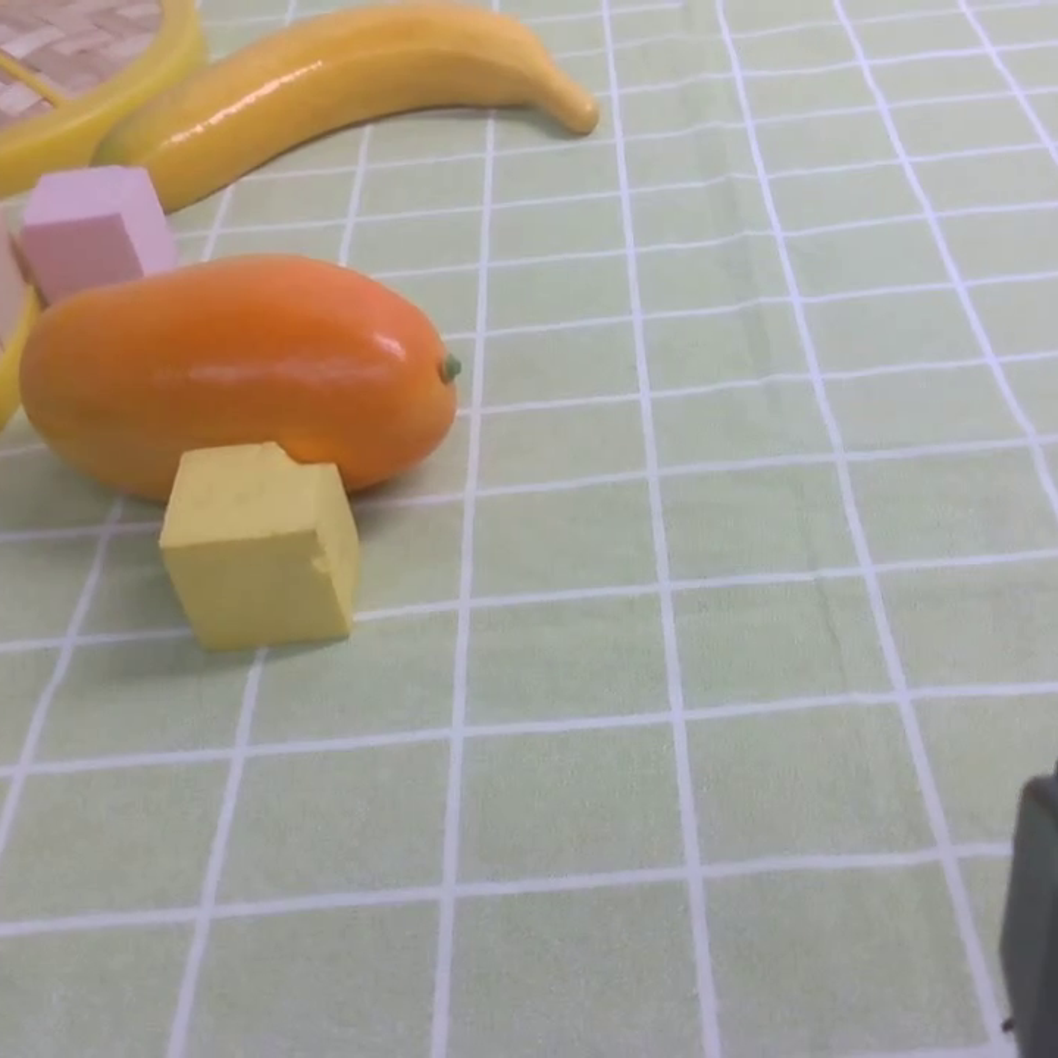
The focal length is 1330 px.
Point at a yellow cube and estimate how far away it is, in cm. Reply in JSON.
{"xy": [259, 545], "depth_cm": 28.4}
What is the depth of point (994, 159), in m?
0.430
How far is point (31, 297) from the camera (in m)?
0.409
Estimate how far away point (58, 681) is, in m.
0.307
